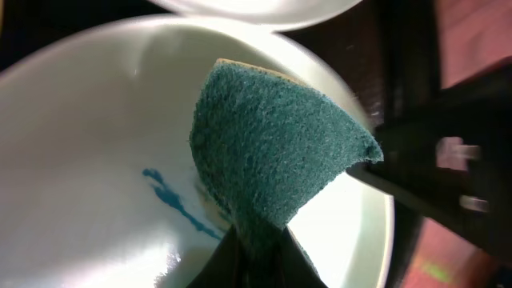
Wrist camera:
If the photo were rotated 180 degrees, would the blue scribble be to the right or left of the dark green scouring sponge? Right
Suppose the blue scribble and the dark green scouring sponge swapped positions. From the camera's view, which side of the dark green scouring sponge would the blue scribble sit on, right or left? Right
